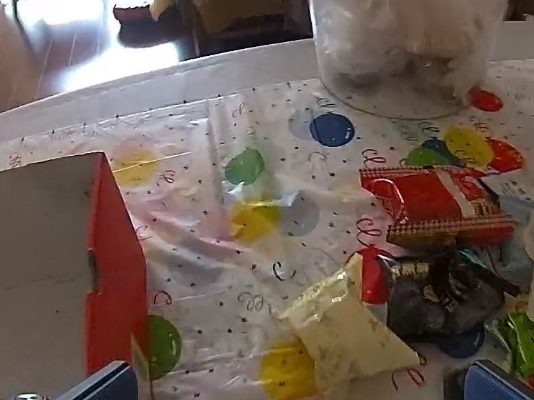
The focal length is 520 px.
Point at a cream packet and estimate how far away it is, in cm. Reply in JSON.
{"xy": [350, 342], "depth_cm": 29.5}
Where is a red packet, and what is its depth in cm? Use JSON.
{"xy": [439, 204], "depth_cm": 36.0}
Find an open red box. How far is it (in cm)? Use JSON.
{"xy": [112, 252], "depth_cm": 29.0}
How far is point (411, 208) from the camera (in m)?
0.357
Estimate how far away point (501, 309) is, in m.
0.343
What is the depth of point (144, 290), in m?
0.357
